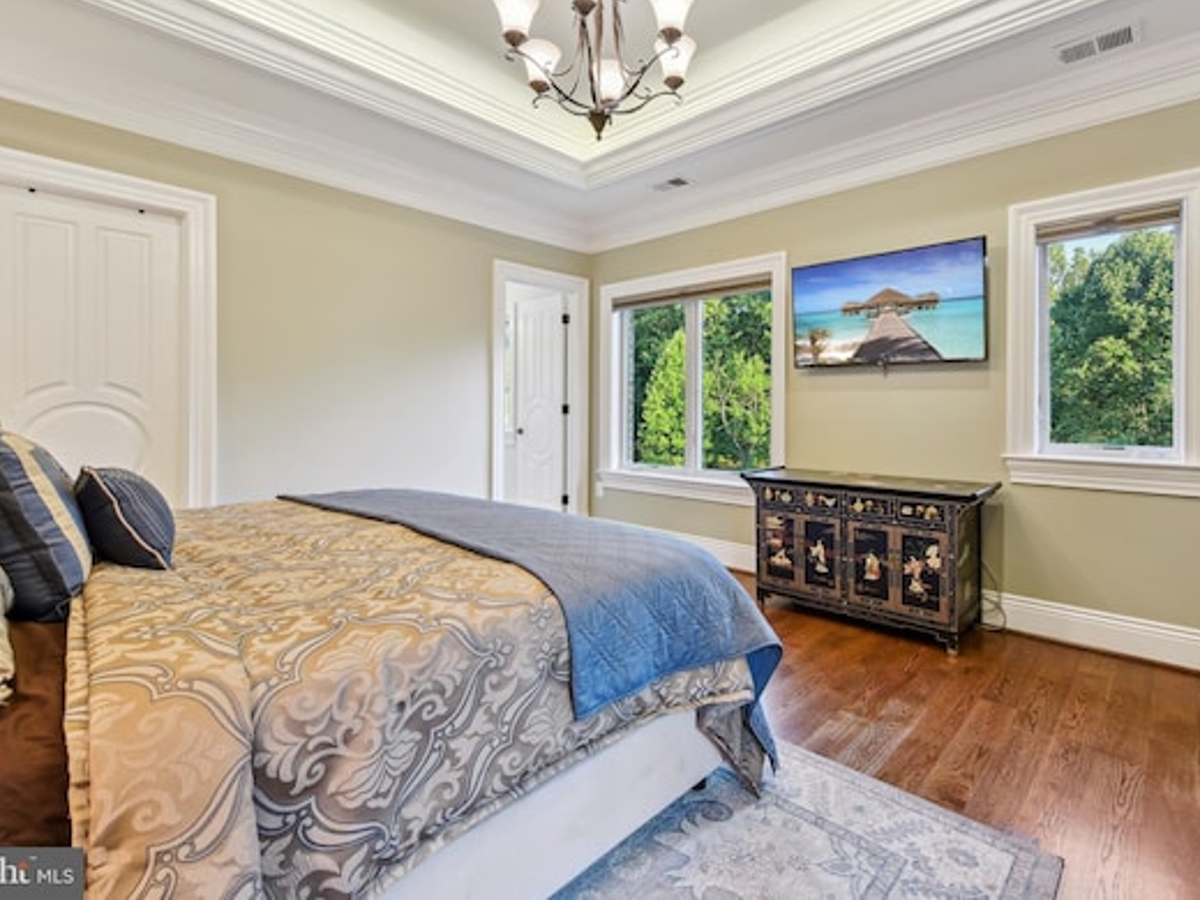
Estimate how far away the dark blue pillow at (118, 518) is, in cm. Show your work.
Edge pixels: (124, 469), (124, 567)
Real size ≈ 23.1 cm
Apparent size = 567 − 469 = 98 px
Focal length ≈ 620 px
Depth = focal length × real size ÷ apparent size = 620 × 23.1 ÷ 98 = 146.1 cm
